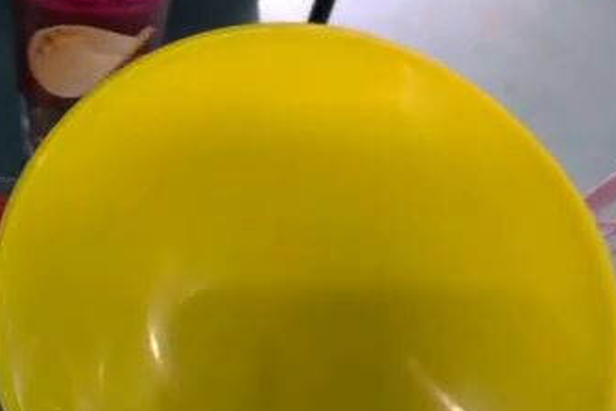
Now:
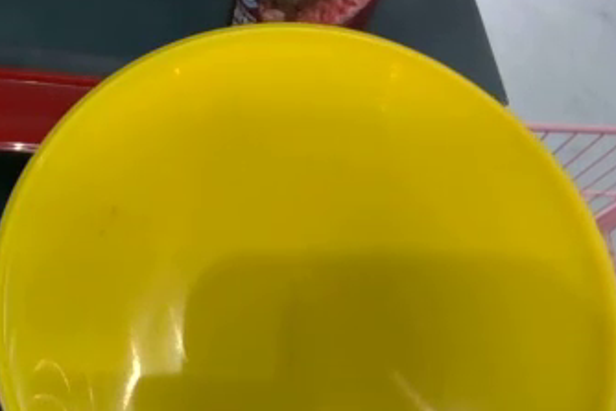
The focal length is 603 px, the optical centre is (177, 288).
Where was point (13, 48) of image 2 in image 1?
out of view
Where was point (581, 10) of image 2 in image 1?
[491, 81]
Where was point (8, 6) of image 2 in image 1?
out of view
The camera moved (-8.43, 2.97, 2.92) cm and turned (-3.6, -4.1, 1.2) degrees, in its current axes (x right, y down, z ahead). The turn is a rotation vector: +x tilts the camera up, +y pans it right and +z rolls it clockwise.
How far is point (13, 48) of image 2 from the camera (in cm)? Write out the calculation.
Same point in image 1: out of view, so can't triangulate
Depth ≈ 28.4 cm
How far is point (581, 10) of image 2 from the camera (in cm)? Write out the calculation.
Same point in image 1: (491, 81)
Lens distortion: too large to triangulate
Depth ≈ 197.4 cm
